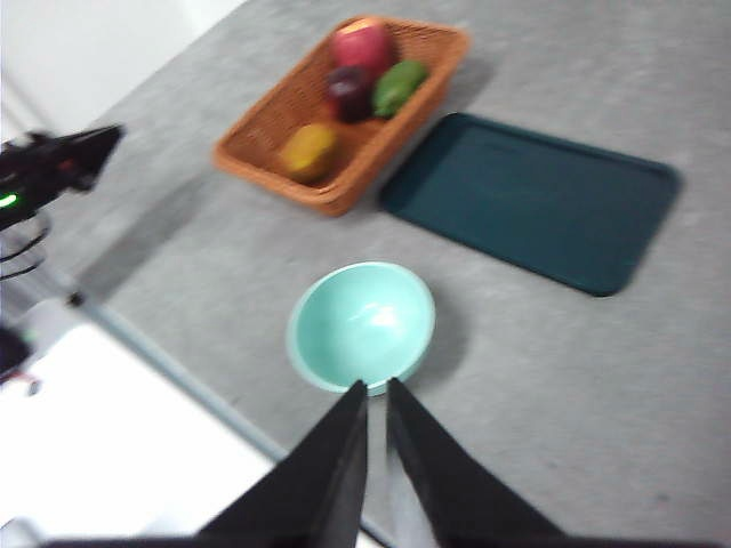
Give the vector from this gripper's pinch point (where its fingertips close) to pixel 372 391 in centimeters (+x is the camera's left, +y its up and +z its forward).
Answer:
(0.2, -6.8, 30.1)

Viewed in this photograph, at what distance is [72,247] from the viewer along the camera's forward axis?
2.089 feet

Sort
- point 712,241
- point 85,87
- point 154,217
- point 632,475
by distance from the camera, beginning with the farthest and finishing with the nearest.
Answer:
point 85,87, point 154,217, point 712,241, point 632,475

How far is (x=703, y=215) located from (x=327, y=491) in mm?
503

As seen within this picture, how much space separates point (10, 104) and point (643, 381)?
147.3 centimetres

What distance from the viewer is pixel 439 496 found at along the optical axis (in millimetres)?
74

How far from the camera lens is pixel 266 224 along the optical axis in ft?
1.924

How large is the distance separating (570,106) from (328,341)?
1.260 feet

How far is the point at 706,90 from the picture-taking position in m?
0.552

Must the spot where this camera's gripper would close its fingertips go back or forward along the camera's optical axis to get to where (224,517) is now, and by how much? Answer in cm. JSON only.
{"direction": "back", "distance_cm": 5.2}

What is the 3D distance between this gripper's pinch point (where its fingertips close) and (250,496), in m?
0.051

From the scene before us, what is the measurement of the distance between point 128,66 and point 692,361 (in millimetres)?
1491

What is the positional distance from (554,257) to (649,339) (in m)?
0.105

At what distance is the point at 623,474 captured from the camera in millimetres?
366

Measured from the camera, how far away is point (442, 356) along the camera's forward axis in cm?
44.8

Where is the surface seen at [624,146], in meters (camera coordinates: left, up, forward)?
(-0.257, 0.130, 0.534)

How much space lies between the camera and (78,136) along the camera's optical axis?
1.695 ft

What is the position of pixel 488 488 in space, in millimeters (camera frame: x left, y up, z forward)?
(-17, -32, 76)

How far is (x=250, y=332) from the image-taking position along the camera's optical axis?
50.6cm

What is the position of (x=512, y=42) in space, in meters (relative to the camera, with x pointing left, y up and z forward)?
(-0.179, 0.300, 0.675)

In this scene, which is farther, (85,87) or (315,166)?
(85,87)

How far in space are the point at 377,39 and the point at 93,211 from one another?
16.62 inches

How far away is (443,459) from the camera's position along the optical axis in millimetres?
84

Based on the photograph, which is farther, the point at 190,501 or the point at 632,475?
the point at 190,501

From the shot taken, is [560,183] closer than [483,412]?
No

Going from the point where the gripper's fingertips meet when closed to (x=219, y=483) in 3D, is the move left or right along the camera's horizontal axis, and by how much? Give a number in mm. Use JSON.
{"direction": "left", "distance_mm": 129}

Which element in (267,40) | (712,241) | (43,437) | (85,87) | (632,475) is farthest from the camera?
(85,87)
